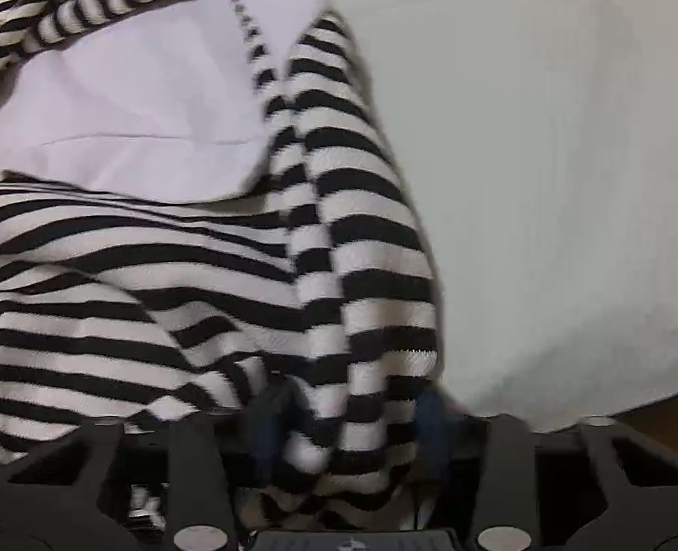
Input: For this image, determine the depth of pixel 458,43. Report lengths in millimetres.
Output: 203 mm.
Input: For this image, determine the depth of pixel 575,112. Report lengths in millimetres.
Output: 184 mm.
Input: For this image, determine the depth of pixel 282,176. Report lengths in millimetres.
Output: 174 mm.
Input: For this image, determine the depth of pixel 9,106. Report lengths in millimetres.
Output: 242 mm.
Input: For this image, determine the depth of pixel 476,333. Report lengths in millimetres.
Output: 165 mm.
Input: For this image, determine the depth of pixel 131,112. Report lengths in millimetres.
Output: 218 mm.
